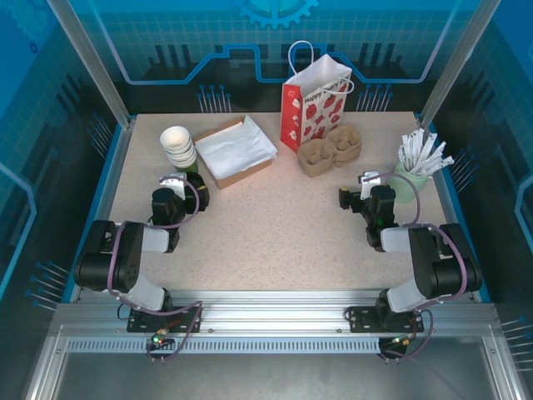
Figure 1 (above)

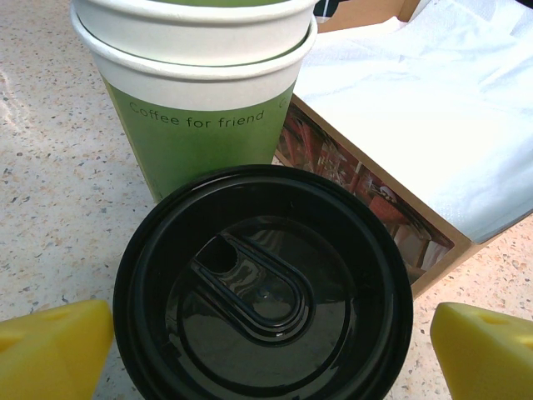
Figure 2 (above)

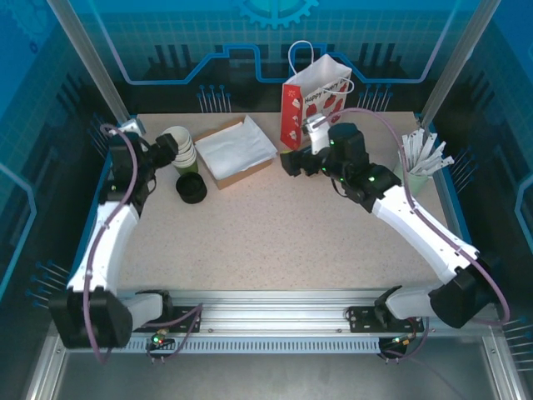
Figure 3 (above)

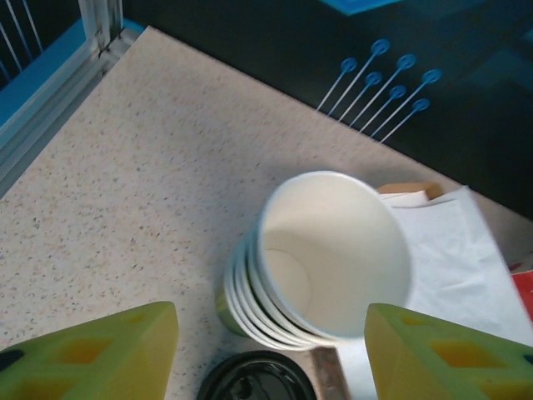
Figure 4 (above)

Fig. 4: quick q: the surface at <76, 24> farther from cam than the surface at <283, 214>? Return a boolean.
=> true
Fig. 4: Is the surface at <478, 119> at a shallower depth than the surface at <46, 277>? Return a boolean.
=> false
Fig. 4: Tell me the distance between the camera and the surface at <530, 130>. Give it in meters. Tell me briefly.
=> It's 0.409 meters away.
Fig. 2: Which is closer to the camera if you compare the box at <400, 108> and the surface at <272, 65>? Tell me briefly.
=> Pretty sure it's the surface at <272, 65>.
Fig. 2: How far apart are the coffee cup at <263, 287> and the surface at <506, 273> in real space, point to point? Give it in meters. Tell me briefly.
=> 0.162 meters
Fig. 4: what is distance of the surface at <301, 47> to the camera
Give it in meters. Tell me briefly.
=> Somewhere near 0.406 meters.
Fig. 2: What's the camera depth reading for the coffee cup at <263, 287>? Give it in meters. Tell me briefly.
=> Looks like 0.116 meters.
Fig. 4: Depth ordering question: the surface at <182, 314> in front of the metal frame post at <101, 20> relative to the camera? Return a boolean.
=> true
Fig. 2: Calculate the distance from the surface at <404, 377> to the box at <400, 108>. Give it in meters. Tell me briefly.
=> Looks like 0.164 meters.
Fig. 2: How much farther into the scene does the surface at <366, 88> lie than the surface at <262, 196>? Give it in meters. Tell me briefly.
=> 0.108 meters more distance.
